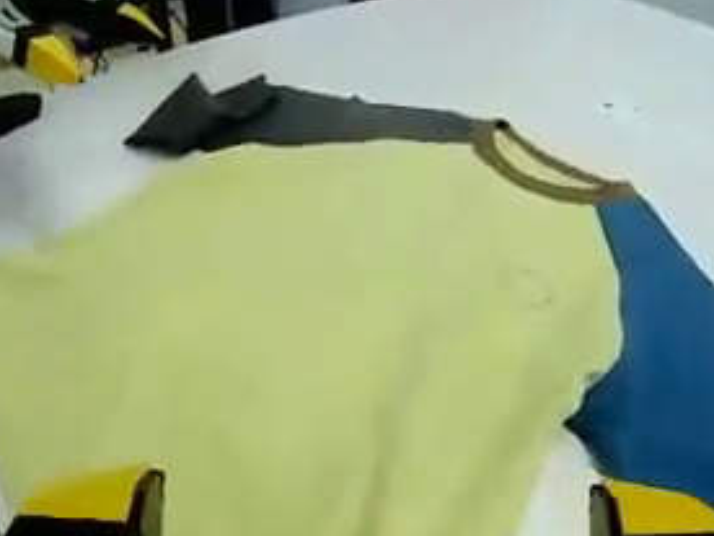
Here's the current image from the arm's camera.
[request] Measured from the camera, is the spot at (x=570, y=218) farther than the spot at (x=322, y=371)? Reply YES or NO.
[reply] YES
[request] Looking at this photo, what's the depth of the black sleeve near (x=272, y=120)? Roughly is fine. Don't use digits.
[reply] Forty-seven centimetres
[request] depth from camera for the blue sleeve near (x=712, y=418)
Roughly is fine. Don't use digits.
[reply] Twenty-two centimetres
[request] If you stretched a string from the black sleeve near (x=272, y=120) straight to the blue sleeve near (x=712, y=418), how long would it be? Roughly is fine. Don't use digits.
[reply] Forty-one centimetres
[request] Could you tell me how far apart the spot at (x=99, y=239) and the spot at (x=187, y=203) really are? Roughly is fine. Don't use digits.
[reply] Seven centimetres
[request] What is the distance between the camera and the spot at (x=187, y=203)? Roughly is fine. Don't use digits.
[reply] Thirty-seven centimetres
[request] Measured from the camera, is the spot at (x=151, y=143) farther than the spot at (x=21, y=457)? Reply YES or NO.
[reply] YES
